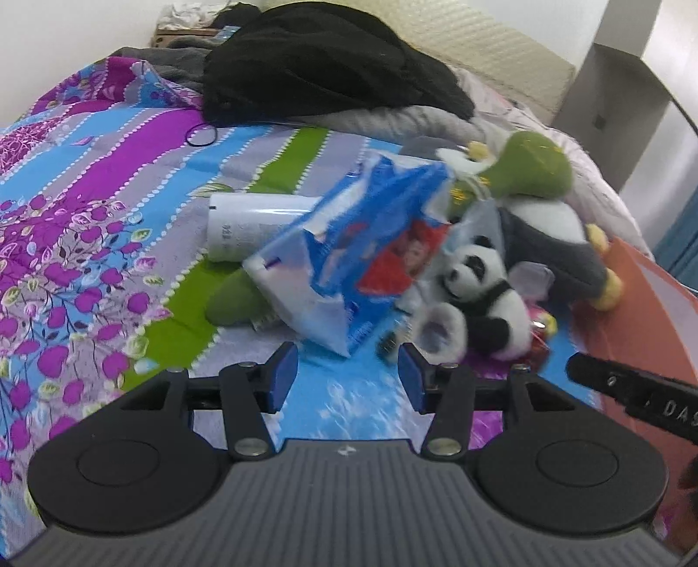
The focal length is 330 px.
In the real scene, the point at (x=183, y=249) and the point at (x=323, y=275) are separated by 6.0 inches, point to point.
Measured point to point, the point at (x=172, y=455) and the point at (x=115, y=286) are 8.5 inches apart.
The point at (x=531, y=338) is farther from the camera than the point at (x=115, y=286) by 1.9 inches.
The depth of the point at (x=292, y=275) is 7.8 inches.
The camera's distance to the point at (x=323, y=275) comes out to 7.4 inches.
